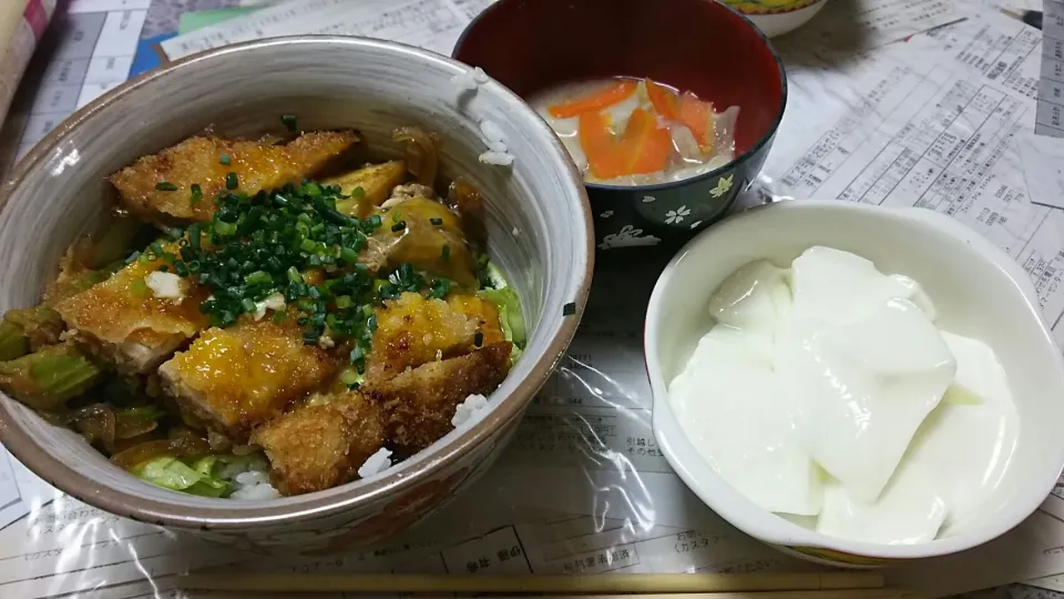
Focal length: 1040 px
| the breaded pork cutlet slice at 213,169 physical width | 2.2 cm |
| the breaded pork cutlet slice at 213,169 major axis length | 7.1 cm |
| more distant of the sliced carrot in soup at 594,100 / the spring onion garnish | the sliced carrot in soup |
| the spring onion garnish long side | 8.4 cm |
